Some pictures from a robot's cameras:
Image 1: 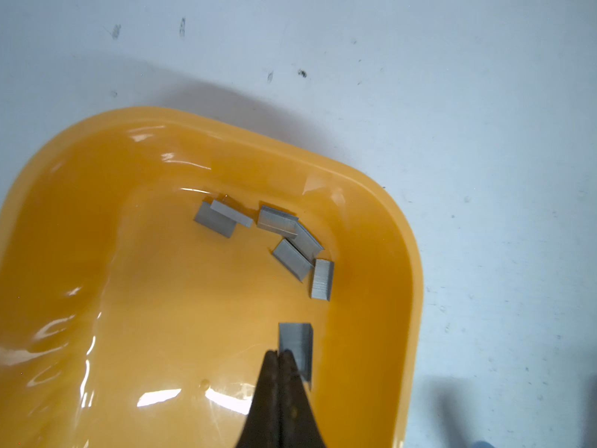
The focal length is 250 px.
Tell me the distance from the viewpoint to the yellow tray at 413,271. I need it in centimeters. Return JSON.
{"estimate_cm": 11.6}
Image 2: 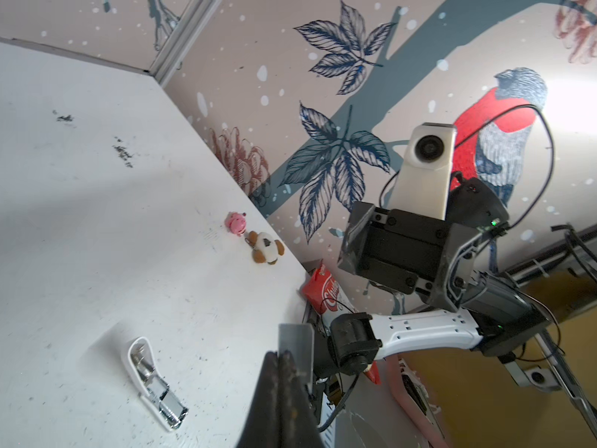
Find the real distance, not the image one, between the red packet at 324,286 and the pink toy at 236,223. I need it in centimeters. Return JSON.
{"estimate_cm": 29.4}
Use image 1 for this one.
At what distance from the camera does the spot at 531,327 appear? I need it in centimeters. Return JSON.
{"estimate_cm": 22.3}
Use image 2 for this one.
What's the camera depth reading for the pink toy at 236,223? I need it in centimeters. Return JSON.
{"estimate_cm": 55.9}
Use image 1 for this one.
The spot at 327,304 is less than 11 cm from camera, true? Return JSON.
{"estimate": false}
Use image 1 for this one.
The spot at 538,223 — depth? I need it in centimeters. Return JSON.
{"estimate_cm": 23.2}
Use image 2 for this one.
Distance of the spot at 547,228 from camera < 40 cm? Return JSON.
{"estimate": false}
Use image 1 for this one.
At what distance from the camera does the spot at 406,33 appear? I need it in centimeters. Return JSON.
{"estimate_cm": 20.7}
